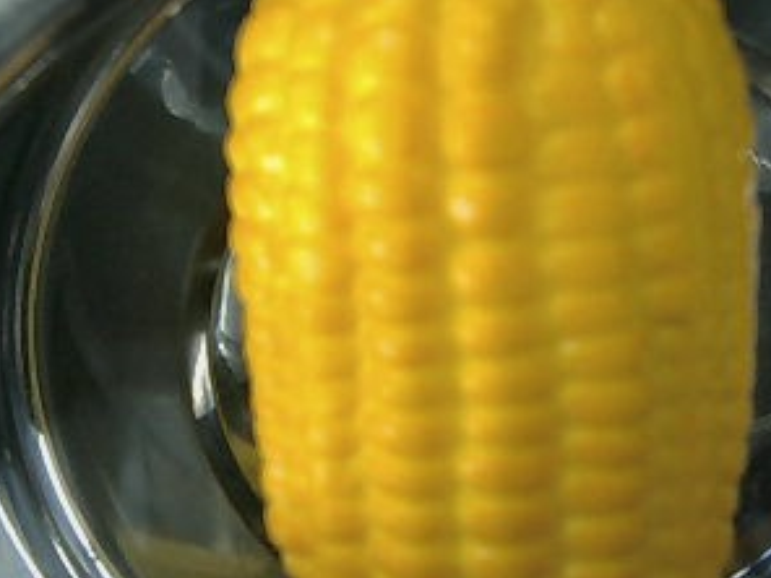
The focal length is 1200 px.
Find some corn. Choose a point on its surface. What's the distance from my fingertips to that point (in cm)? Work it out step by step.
Where the fingertips would meet: pixel (483, 559), depth ~ 16.0 cm
Corn: pixel (490, 141), depth ~ 10.8 cm
Ahead = object depth - fingertip depth = 10.8 - 16.0 = -5.2 cm
Right of the fingertips ~ -0.3 cm
Down from the fingertips ~ -5.7 cm
Total distance = sqrt(ahead**2 + right**2 + down**2) = sqrt((-5.2)**2 + (-0.3)**2 + (-5.7)**2) = 7.7 cm
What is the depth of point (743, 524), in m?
0.235
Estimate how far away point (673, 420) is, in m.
0.114
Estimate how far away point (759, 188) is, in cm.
22.2
